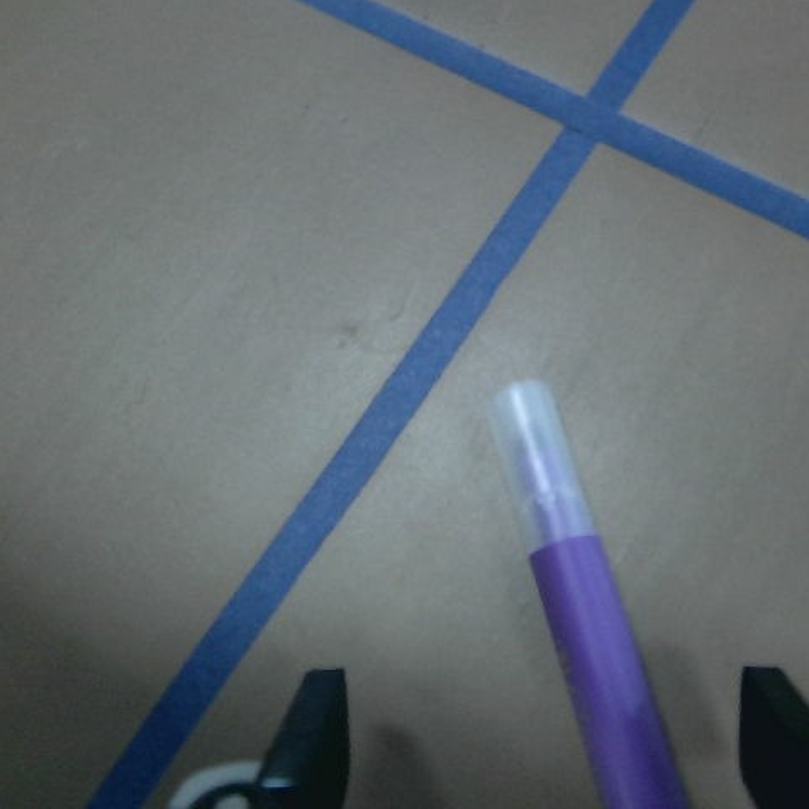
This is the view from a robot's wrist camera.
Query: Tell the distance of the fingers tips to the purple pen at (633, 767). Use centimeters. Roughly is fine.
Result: 2 cm
